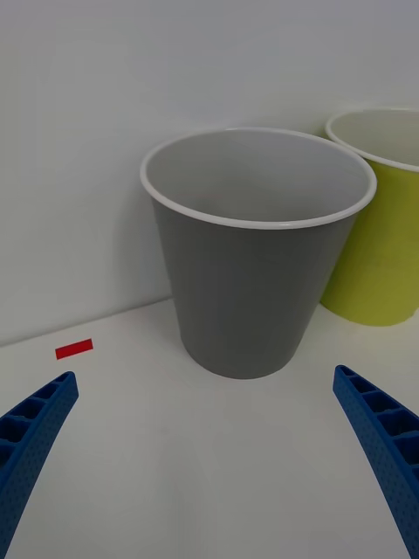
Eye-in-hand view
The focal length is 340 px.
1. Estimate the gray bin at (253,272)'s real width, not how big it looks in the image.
18.4 centimetres
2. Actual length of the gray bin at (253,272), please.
26.0 centimetres
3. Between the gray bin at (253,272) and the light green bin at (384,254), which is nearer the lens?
the gray bin
